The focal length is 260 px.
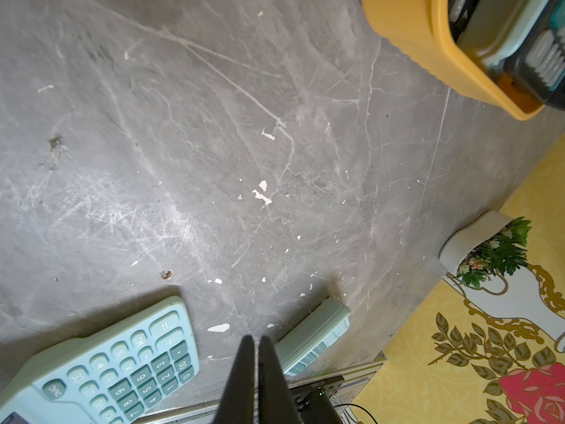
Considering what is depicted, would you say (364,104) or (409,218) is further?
(409,218)

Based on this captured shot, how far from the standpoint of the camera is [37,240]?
0.137 meters

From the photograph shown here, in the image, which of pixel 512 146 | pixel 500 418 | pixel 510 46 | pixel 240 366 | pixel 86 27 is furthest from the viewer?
pixel 500 418

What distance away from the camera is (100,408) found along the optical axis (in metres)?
0.202

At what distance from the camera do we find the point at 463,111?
32.9 centimetres

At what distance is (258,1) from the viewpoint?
144mm

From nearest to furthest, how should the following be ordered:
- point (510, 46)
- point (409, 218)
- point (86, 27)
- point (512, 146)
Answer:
point (86, 27) < point (510, 46) < point (409, 218) < point (512, 146)

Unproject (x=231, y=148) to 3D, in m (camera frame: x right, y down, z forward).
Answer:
(-0.037, -0.042, 0.180)

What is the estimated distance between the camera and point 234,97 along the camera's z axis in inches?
6.42

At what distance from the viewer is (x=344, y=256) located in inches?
13.67

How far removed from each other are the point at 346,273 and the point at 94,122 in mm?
333

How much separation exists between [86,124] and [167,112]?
4.2 centimetres

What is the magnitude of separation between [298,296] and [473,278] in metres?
0.371

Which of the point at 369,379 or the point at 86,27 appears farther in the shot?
the point at 369,379

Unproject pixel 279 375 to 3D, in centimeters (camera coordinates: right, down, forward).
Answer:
(-0.1, 4.3, 7.6)

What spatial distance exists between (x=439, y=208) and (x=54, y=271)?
0.479 meters

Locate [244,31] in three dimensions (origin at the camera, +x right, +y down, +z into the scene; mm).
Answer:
(-23, -98, 147)

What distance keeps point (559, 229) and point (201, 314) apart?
73.8cm

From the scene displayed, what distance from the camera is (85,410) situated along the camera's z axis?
0.192 meters

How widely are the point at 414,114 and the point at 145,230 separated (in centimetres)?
27.2

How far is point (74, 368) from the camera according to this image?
0.552 feet

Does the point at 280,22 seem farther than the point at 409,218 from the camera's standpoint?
No

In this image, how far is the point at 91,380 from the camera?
18.4 centimetres
